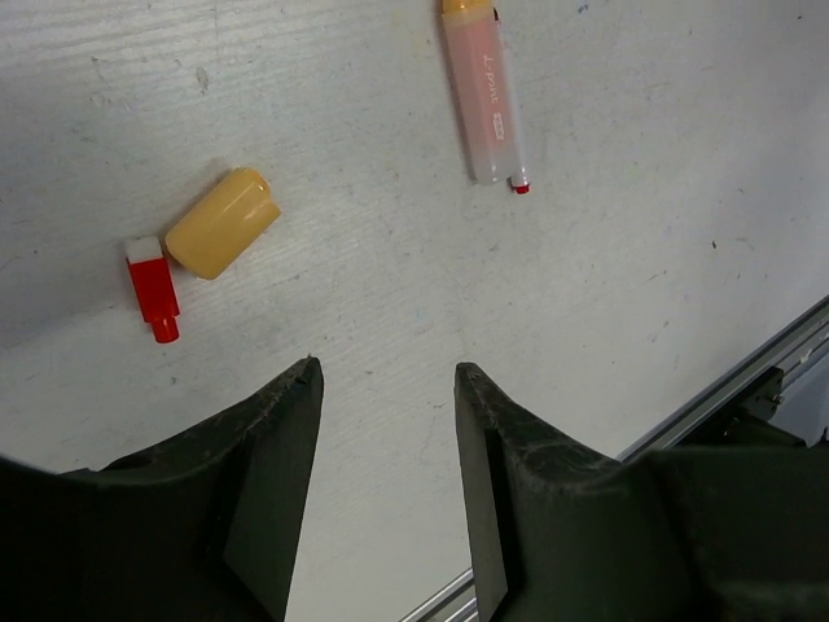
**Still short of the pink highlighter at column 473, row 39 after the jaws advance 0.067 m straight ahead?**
yes

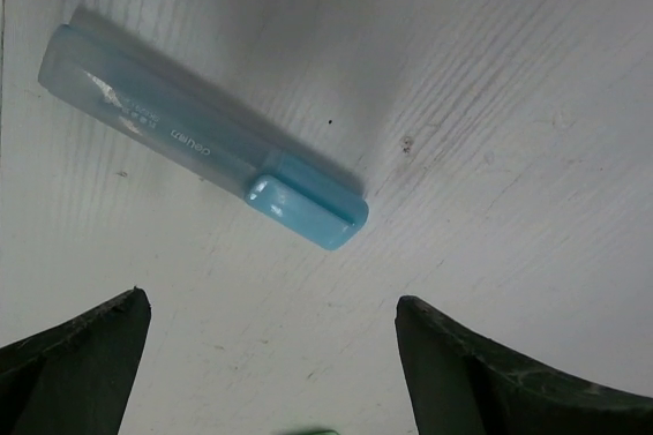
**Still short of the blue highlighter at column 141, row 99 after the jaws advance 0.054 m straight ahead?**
no

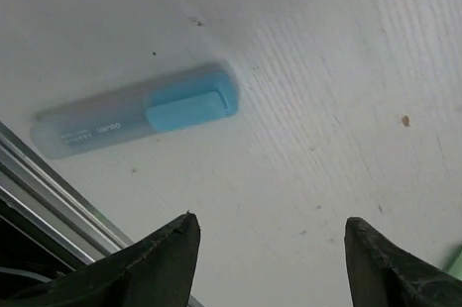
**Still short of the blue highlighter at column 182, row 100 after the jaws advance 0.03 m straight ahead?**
yes

